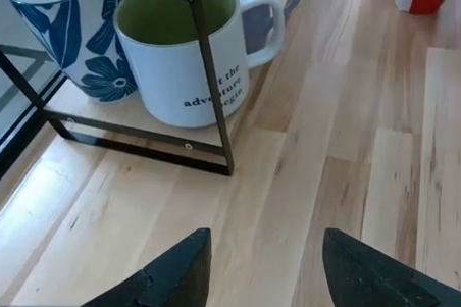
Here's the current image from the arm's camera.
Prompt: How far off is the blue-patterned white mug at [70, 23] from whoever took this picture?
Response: About 24.0 cm.

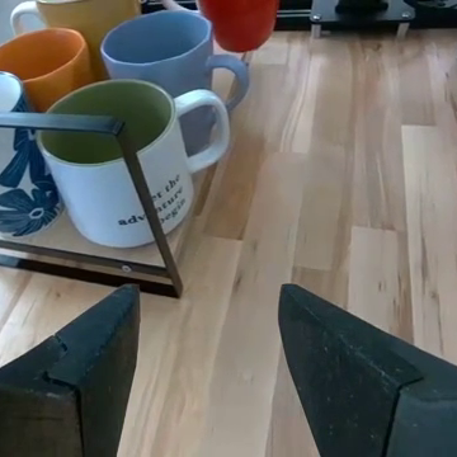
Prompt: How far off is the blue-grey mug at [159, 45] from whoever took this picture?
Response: About 35.3 cm.

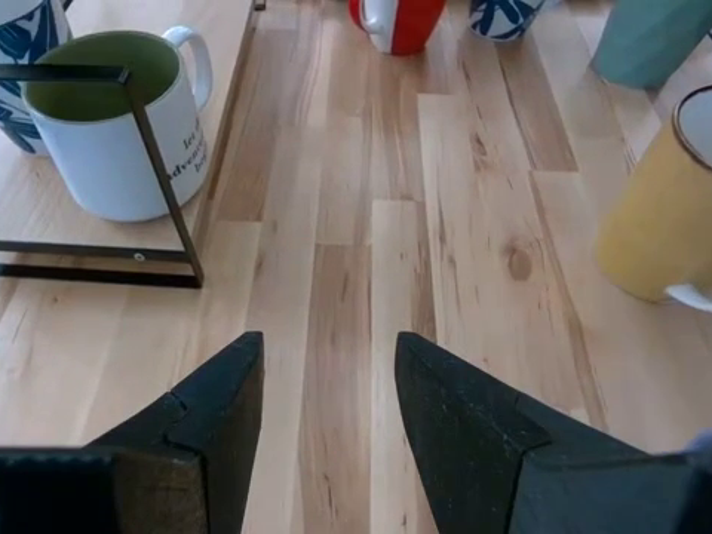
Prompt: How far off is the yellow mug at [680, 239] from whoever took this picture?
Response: About 28.3 cm.

